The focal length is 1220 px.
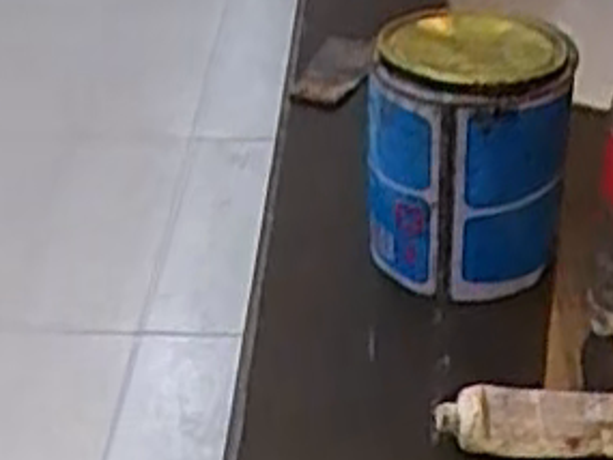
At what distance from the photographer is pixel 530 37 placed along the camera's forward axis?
25.56 inches

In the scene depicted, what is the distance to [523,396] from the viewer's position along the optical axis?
59.3cm

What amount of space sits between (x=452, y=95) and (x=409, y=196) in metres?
0.071

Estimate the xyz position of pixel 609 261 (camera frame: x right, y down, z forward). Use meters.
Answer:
(0.152, 0.016, 0.619)

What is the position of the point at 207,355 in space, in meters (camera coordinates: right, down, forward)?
(-0.151, 0.192, 1.856)

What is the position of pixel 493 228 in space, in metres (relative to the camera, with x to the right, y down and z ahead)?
(0.101, 0.000, 0.663)

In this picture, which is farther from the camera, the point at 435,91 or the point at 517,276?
the point at 517,276

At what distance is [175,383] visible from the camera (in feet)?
5.769

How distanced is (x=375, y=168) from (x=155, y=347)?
4.287 ft

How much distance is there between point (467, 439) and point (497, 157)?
152mm

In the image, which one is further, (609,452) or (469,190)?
(469,190)

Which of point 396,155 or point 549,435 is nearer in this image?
point 549,435

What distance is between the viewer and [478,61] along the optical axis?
0.623 meters

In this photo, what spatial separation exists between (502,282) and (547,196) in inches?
2.30

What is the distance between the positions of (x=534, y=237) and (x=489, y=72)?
11.2cm

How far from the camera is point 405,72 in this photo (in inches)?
24.22

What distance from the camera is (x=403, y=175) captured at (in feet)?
2.142

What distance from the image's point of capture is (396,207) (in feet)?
2.203

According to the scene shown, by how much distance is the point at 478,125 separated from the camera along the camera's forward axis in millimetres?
618

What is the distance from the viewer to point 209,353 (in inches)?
73.21

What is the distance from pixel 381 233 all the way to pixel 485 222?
2.53 inches
